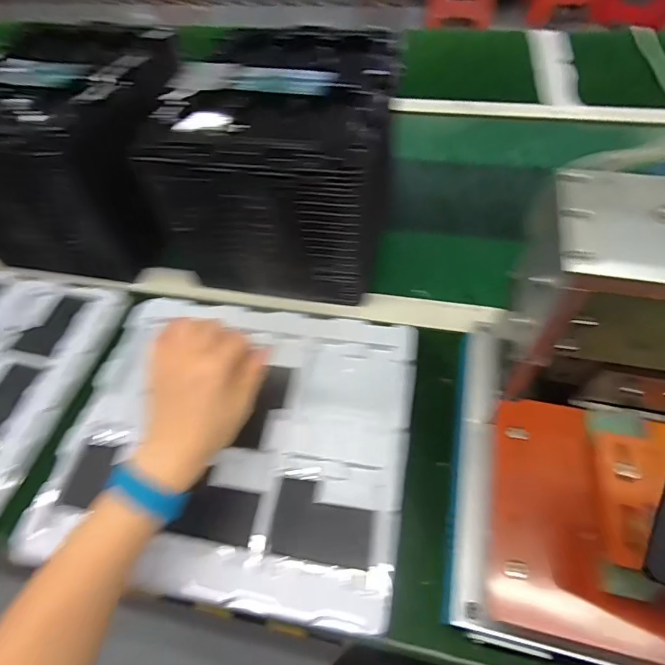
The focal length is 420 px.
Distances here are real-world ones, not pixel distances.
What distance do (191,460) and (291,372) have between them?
14.7 centimetres

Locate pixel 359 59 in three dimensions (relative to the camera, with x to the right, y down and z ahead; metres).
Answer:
(0.029, -0.292, 0.452)

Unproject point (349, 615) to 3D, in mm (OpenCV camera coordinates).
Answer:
(13, 212, 316)

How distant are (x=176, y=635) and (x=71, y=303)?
2.538ft

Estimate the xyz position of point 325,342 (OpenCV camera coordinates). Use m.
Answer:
(-0.007, 0.011, 0.453)

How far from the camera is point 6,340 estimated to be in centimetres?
49.4

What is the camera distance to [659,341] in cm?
22.9

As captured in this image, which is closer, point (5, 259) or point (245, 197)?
point (245, 197)

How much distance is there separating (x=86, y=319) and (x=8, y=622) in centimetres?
31.9

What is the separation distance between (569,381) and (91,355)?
468mm

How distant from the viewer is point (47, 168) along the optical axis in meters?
0.413

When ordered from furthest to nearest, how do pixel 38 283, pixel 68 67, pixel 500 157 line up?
pixel 500 157
pixel 38 283
pixel 68 67

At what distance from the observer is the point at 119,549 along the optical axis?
0.301 metres

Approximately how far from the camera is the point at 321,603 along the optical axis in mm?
321

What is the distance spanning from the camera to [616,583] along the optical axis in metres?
0.237

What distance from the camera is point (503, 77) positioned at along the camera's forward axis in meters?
0.820

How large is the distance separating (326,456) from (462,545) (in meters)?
0.139

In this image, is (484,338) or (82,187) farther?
(82,187)

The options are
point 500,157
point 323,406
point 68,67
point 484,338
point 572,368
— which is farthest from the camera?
point 500,157

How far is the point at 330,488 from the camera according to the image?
1.234ft

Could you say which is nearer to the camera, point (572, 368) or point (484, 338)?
point (572, 368)

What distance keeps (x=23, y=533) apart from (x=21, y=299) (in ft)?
0.936

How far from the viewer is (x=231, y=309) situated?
1.607 feet
